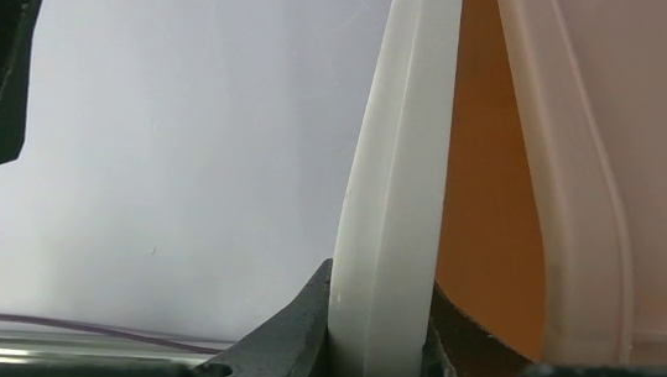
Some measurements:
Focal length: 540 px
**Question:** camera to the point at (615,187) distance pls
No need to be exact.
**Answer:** ~11 cm

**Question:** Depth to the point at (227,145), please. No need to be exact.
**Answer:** ~53 cm

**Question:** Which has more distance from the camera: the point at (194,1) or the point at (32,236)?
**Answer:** The point at (32,236)

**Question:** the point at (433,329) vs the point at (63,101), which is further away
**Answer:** The point at (63,101)

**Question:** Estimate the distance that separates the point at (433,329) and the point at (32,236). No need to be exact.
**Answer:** ~66 cm

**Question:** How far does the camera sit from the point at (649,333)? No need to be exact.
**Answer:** ~10 cm

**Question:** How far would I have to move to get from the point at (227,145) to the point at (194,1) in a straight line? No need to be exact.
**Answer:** ~14 cm

